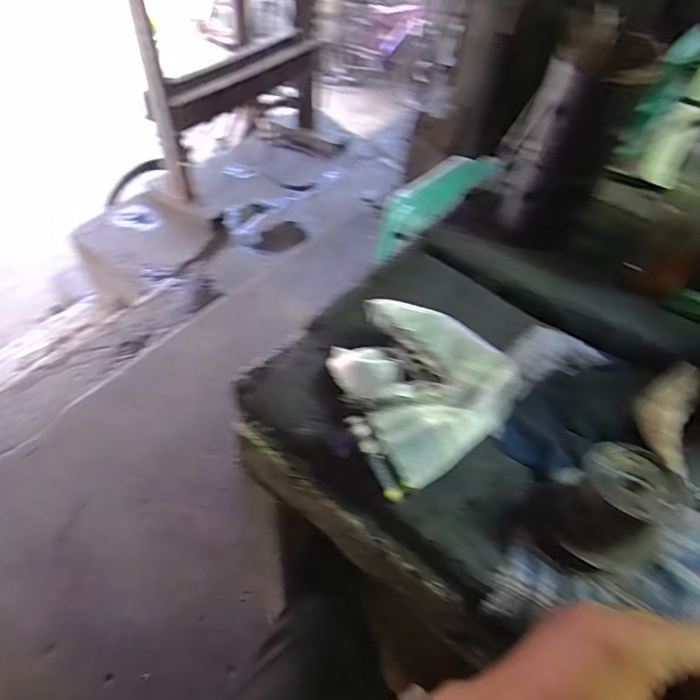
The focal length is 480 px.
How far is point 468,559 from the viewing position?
33.9 cm

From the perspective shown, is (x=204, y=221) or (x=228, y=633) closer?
(x=228, y=633)

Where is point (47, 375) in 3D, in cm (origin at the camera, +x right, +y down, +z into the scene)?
(-128.2, 11.0, 187.0)

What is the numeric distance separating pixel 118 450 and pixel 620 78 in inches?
53.03

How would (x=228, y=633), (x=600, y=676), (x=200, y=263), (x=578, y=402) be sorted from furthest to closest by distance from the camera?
(x=200, y=263) → (x=228, y=633) → (x=578, y=402) → (x=600, y=676)

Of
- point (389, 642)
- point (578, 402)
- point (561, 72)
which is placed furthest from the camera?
point (389, 642)

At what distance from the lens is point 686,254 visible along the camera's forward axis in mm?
502

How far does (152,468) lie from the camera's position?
1.277 meters

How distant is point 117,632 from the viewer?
39.15 inches

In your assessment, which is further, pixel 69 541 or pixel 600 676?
pixel 69 541

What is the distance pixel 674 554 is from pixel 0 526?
1.438 meters

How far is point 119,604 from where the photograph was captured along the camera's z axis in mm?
1034

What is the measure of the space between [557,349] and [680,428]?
11.6cm

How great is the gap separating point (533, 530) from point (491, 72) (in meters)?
2.001

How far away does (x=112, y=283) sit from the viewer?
2.602 meters

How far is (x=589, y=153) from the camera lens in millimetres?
497

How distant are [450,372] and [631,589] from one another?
186mm

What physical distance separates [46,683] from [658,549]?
120.6 cm

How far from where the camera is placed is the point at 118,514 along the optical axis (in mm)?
1184

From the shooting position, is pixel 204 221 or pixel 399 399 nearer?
pixel 399 399

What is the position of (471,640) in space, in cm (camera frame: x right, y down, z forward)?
(8.7, 21.6, 34.7)

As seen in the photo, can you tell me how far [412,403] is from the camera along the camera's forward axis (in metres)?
0.345

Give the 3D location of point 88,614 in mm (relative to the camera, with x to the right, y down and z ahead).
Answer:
(-624, 630, 1014)
